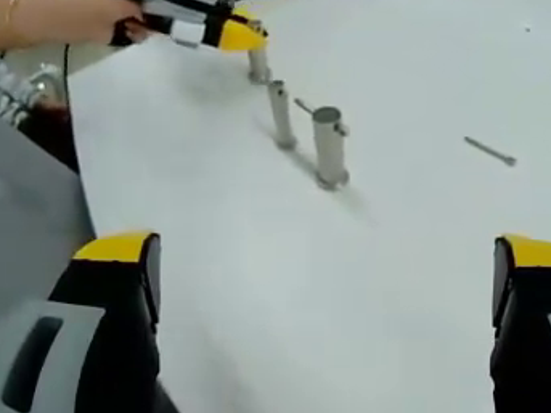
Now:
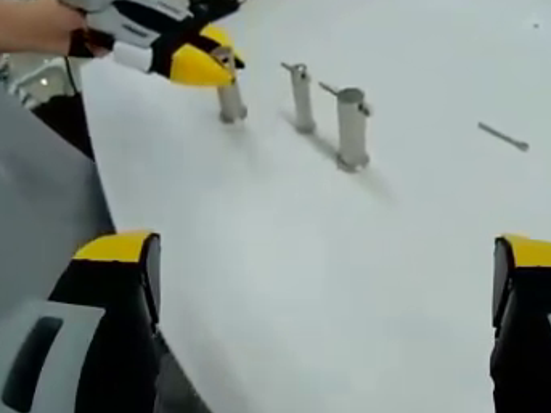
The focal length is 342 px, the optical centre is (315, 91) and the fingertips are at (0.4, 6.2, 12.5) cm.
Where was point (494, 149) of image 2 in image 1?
[481, 162]
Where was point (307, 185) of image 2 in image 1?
[286, 203]
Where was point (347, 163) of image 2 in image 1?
[327, 181]
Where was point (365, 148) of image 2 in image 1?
[344, 166]
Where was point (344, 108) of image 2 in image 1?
[320, 128]
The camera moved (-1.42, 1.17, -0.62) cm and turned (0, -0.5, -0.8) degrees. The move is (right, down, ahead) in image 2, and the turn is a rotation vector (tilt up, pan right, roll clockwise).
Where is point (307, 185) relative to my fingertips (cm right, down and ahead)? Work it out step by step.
In image 1: (286, 203)
Lens distortion: small
Corrected for the turn = (286, 203) rotated by (0, 0.5, 0.8) degrees = (287, 203)
Parallax in x = 287 - 307 = -20 px
Pixels from centre = 287 - 315 = -28 px
Depth = (focal length × move right - pixels from centre × move ahead) / parallax = (342 × (-1.42) - (-28) × (-0.62)) / (-20) = (-485.64 - 17.36) / (-20) = -503 / (-20) = 25.1 cm
Right of the camera ≈ -0.6 cm
Down from the camera ≈ 7.1 cm
From the fingertips = (right, down, depth) - fingertips = (-0.6, 7.1, 25.1) - (0.4, 6.2, 12.5) = (-1.0, 0.9, 12.6) cm
If I closed now, would that point be between the fingertips? no
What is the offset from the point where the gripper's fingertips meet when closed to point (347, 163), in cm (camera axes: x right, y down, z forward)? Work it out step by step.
In image 1: (327, 181)
Lens distortion: small
Corrected for the turn = (327, 181) rotated by (0, 0.5, 0.8) degrees = (329, 181)
Parallax in x = 329 - 347 = -18 px
Pixels from centre = 329 - 315 = 14 px
Depth = (focal length × move right - pixels from centre × move ahead) / parallax = (342 × (-1.42) - 14 × (-0.62)) / (-18) = (-485.64 - (-8.68)) / (-18) = -476.96 / (-18) = 26.5 cm
Right of the camera = (x - centre x) × depth / focal length = (347 - 315) × 26.5 / 342 = 2.5 cm
Down from the camera = (y - centre y) × depth / focal length = (163 - 91) × 26.5 / 342 = 5.6 cm
From the fingertips = (right, down, depth) - fingertips = (2.5, 5.6, 26.5) - (0.4, 6.2, 12.5) = (2.1, -0.6, 14.0) cm
If I closed now, would that point be between the fingertips? no
